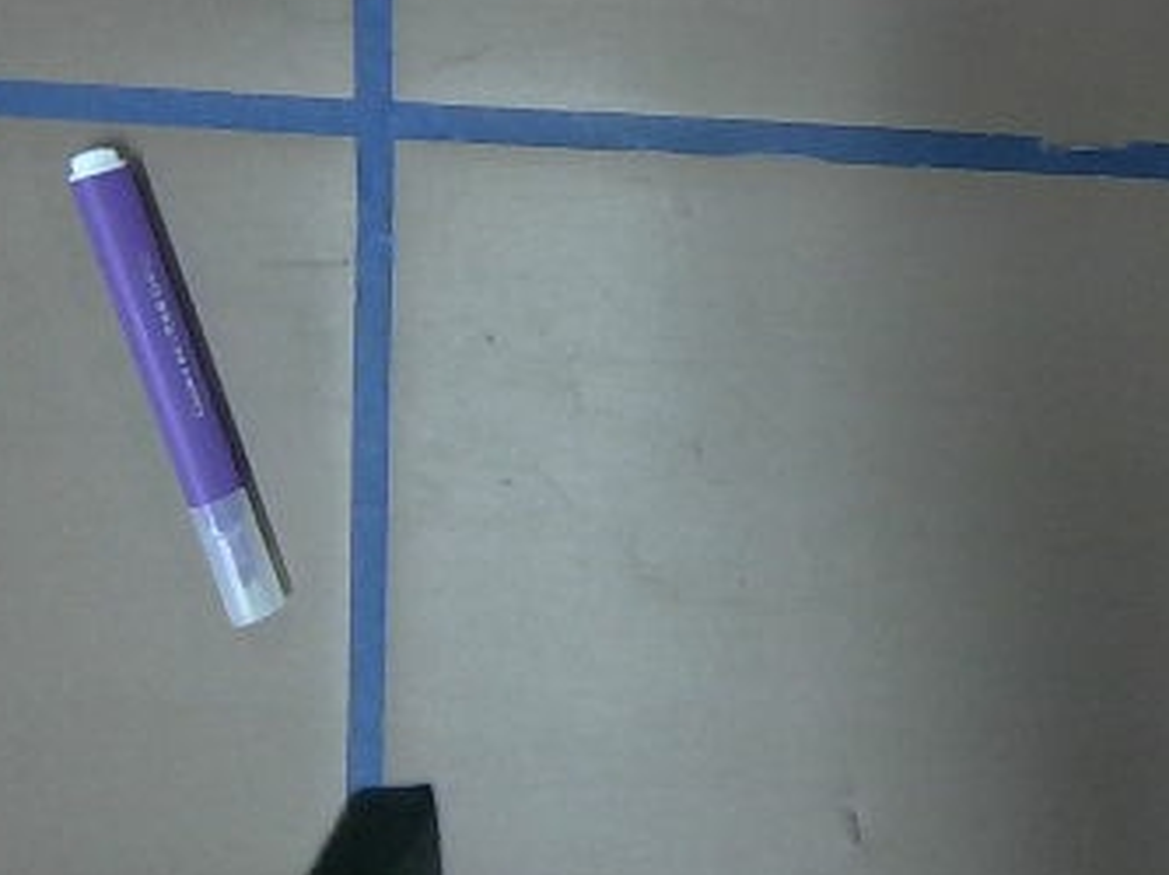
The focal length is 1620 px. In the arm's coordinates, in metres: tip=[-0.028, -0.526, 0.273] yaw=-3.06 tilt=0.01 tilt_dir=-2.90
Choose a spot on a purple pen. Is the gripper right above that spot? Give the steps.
Purple pen: pixel (127, 239)
Where the gripper would land: (845, 326)
Gap right in the picture ≈ -0.188 m
Gap up in the picture ≈ 0.029 m
Picture right, in the arm's axes = (cos(yaw), sin(yaw)) = (cos(-3.06), sin(-3.06)) = (-0.997, -0.082)
Picture up, in the arm's axes = (-sin(yaw), cos(yaw)) = (0.082, -0.997)
Move = gap right × picture right + gap up × picture up = -0.188 × (-0.997, -0.082) + 0.029 × (0.082, -0.997) = (0.190, -0.013) m
Target = tip + move = (-0.028, -0.526) + (0.190, -0.013) = (0.162, -0.539) m
Distance to move = √(0.190² + (-0.013)²) = 0.190 m
Lined up (within 0.02 m)? 0.190 ≥ 0.02, so no
